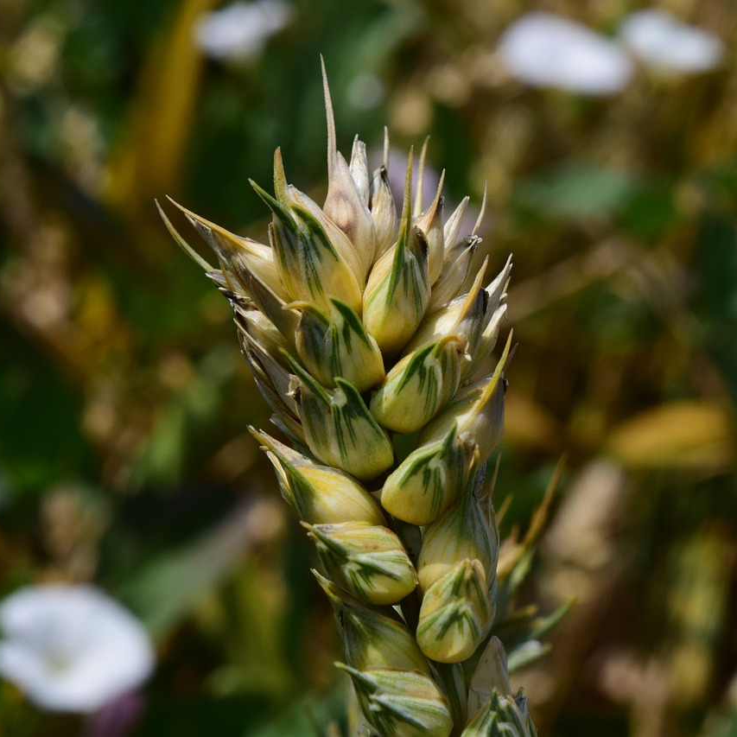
the white flower at pixel (70,646) → the wheat plant at pixel (340,402) length: 6 in.
the sunlit husk at pixel (365,560) distance from viewpoint: 5 in.
